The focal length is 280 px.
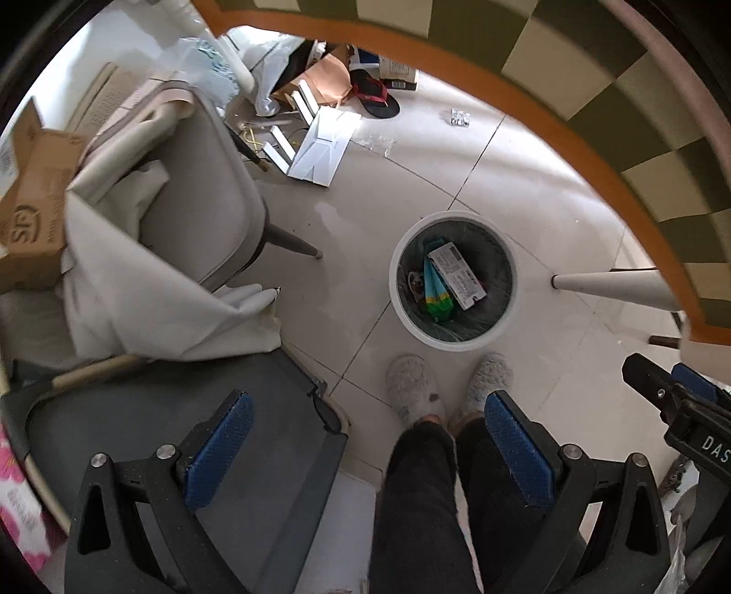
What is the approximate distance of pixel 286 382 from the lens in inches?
27.10

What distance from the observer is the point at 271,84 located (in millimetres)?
552

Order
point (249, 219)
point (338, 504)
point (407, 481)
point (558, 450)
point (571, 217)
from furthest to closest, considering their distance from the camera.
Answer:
point (571, 217)
point (338, 504)
point (407, 481)
point (249, 219)
point (558, 450)

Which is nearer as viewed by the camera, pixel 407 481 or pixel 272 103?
pixel 407 481

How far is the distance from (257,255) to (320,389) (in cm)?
49.9

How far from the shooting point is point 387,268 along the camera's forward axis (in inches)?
29.36

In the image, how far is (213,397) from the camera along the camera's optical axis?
433 millimetres

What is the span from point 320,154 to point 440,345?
611mm

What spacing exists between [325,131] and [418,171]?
29.8 cm

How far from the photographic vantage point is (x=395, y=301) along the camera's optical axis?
0.482m

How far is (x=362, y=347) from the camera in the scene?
30.16 inches

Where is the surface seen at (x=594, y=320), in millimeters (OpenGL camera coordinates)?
(750, -42, -694)

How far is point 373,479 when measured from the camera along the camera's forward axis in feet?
2.576

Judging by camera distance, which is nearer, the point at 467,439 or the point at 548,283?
the point at 467,439

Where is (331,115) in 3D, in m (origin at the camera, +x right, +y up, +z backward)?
(-0.106, 0.582, -0.695)

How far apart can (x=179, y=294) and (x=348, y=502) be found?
2.031 feet

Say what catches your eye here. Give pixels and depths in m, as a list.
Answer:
- tiled floor [526, 183]: 0.686 m
- grey chair seat [160, 411]: 0.314 m
- sandal [377, 96]: 0.666 m

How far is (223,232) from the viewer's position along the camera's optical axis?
1.051ft
